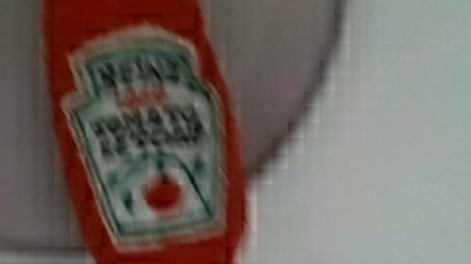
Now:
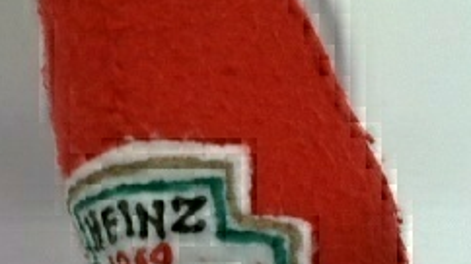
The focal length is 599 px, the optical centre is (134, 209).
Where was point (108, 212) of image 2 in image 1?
moved
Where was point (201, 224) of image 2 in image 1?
moved
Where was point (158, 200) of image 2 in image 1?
moved
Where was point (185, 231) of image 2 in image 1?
moved
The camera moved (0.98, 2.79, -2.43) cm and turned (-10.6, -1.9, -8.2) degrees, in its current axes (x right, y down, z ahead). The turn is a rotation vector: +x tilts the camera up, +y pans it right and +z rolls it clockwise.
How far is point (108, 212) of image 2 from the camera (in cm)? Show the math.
In image 1: it moved, so can't triangulate
Estimated depth: about 12.0 cm
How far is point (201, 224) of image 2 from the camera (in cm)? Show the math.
In image 1: it moved, so can't triangulate
Estimated depth: about 11.5 cm
